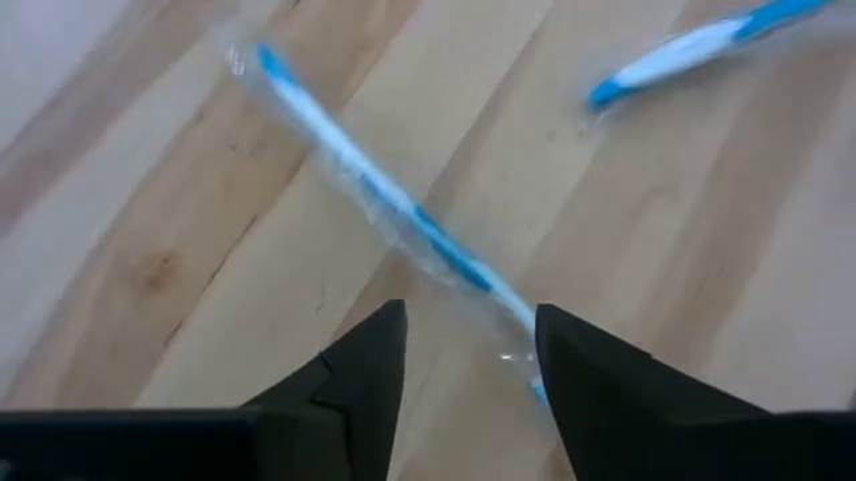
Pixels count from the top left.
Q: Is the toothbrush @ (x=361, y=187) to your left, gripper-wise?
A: Yes.
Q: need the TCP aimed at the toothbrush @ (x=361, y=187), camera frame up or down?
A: Up.
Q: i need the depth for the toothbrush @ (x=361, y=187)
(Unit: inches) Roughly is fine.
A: 6 inches.
